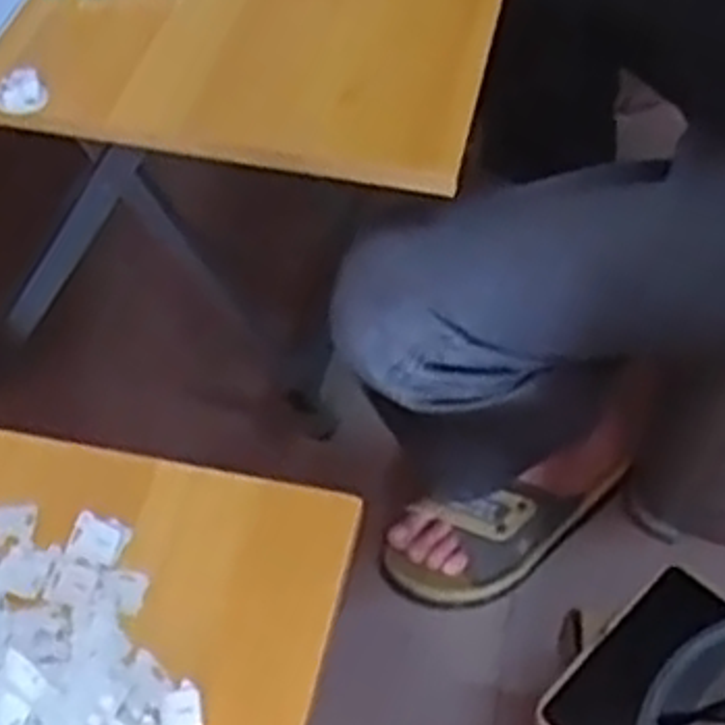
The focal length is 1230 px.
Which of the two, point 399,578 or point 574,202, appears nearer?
point 574,202

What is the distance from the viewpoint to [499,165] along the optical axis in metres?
1.273

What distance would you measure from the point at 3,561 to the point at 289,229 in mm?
531

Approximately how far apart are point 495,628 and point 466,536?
0.266ft

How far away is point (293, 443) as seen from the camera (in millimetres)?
1254

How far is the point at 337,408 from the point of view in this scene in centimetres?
118.2

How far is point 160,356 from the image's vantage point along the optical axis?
1.194 metres

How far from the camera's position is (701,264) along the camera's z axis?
31.61 inches

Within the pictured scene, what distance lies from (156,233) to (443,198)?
15.54 inches

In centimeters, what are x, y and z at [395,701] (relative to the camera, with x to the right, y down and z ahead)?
(2.7, 27.3, 101.4)

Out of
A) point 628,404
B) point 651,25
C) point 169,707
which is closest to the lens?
point 169,707

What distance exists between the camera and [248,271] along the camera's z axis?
3.523 feet

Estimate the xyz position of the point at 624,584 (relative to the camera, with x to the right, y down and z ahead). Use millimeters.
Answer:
(229, 194, 1091)

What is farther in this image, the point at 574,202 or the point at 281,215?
the point at 281,215

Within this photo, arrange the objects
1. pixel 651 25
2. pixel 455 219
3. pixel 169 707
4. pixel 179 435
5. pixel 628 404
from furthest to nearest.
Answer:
pixel 179 435 → pixel 628 404 → pixel 651 25 → pixel 455 219 → pixel 169 707

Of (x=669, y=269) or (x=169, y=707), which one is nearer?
(x=169, y=707)

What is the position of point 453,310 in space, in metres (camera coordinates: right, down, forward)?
(0.056, -0.032, 0.745)

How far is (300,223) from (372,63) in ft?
0.876

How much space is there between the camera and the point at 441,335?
74.0 centimetres

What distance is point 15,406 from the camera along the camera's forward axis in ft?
4.209

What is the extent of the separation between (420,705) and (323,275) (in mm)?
365

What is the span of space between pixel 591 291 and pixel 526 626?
40.3cm

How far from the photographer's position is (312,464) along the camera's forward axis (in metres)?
1.257
